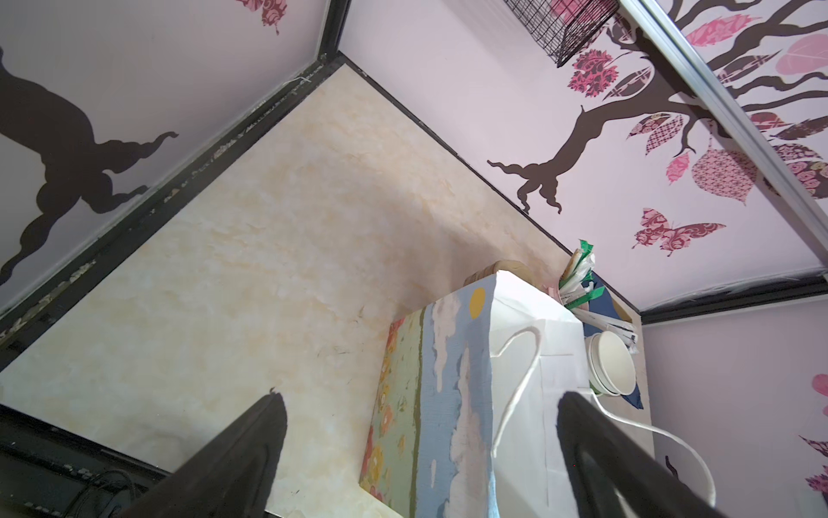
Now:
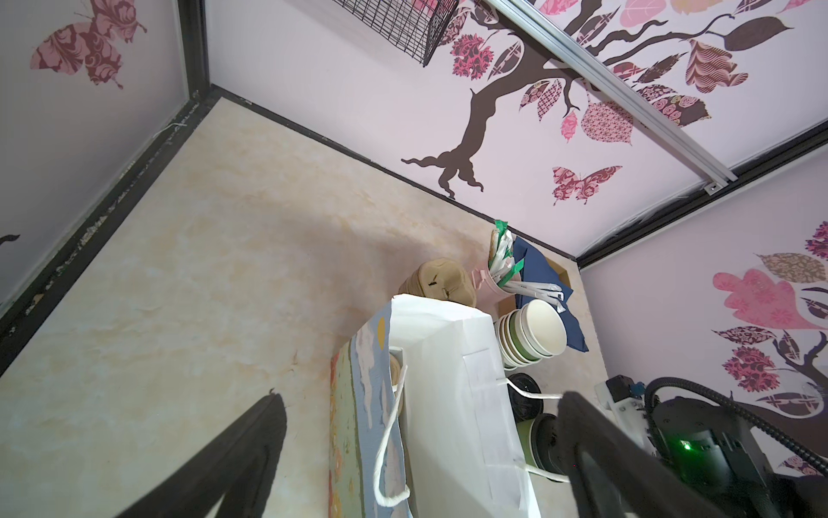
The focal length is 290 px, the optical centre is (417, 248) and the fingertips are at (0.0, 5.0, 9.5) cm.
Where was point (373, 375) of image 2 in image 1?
[451, 342]
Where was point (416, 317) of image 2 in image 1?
[502, 303]
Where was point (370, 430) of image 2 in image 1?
[438, 393]
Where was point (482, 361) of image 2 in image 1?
[562, 366]
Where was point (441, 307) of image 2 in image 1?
[535, 299]
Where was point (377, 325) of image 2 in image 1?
[469, 295]
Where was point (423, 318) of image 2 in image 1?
[505, 307]
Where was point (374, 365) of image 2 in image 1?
[455, 334]
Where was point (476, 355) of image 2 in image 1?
[556, 358]
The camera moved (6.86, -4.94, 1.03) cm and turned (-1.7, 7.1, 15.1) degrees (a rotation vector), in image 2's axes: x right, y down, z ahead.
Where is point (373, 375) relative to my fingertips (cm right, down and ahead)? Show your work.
Same point in image 1: (451, 342)
Lens distortion: small
Without the rotation = (451, 342) rotated by (1.7, -7.1, -15.1) degrees = (437, 324)
Disparity in x = 437 − 373 = 64 px
Pixels from centre = 437 − 417 = 20 px
Depth = (focal length × move right − pixels from centre × move ahead) / disparity = (290 × 6.86 − 20 × 1.03) / 64 = (1989.4 − 20.6) / 64 = 1968.8 / 64 = 30.8 cm
Right of the camera ≈ -4.7 cm
Down from the camera ≈ 12.6 cm
From the fingertips = (right, down, depth) − fingertips = (-4.7, 12.6, 30.8) − (0.0, 5.0, 9.5) = (-4.7, 7.6, 21.3) cm
Between the fingers? no
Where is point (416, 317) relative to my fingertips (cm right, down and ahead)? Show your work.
Same point in image 1: (502, 303)
Lens distortion: small
Without the rotation = (502, 303) rotated by (1.7, -7.1, -15.1) degrees = (474, 274)
Disparity in x = 474 − 416 = 58 px
Pixels from centre = 474 − 417 = 57 px
Depth = (focal length × move right − pixels from centre × move ahead) / disparity = (290 × 6.86 − 57 × 1.03) / 58 = (1989.4 − 58.71) / 58 = 1930.69 / 58 = 33.3 cm
Right of the camera ≈ 0.0 cm
Down from the camera ≈ 7.4 cm
From the fingertips = (right, down, depth) − fingertips = (0.0, 7.4, 33.3) − (0.0, 5.0, 9.5) = (0.0, 2.4, 23.8) cm
Between the fingers? no
